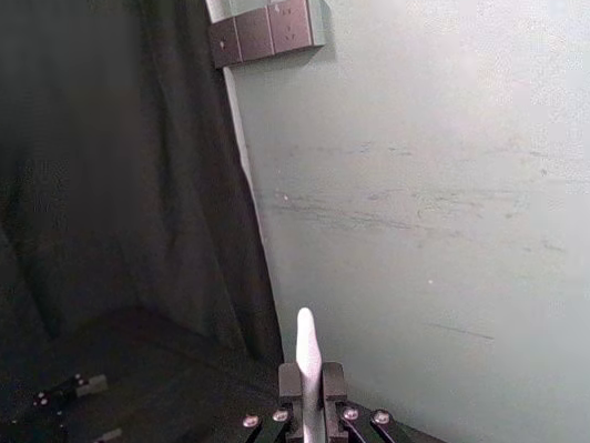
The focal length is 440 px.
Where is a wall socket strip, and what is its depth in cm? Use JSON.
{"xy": [265, 29], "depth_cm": 80.4}
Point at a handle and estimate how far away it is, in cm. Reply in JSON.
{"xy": [309, 391], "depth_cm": 14.8}
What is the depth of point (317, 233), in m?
0.94
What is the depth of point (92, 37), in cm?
82.3
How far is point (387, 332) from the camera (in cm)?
89.4
